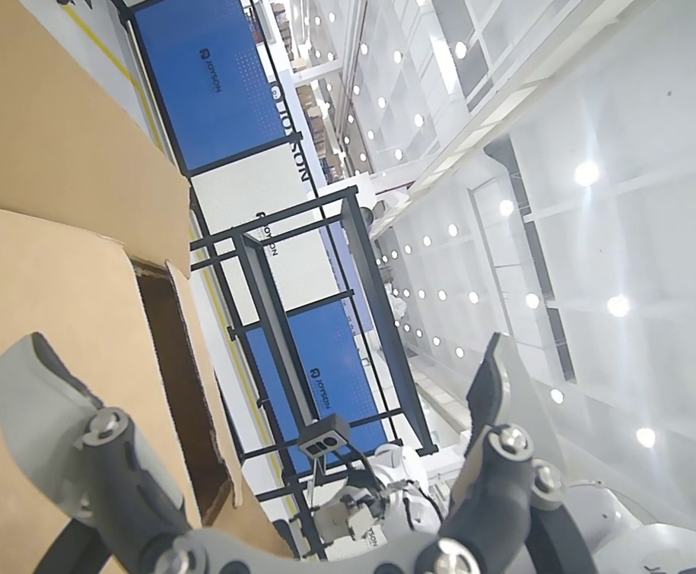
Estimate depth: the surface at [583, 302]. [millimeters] The depth is 4423 mm.
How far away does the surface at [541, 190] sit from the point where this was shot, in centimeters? The surface at [541, 190] sits about 466.0 cm away.
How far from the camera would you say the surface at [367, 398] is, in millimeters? Around 3178 mm.
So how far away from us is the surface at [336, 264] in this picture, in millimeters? It's 3313 mm away.
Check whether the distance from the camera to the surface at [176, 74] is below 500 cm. yep
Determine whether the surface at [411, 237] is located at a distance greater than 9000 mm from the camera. nope
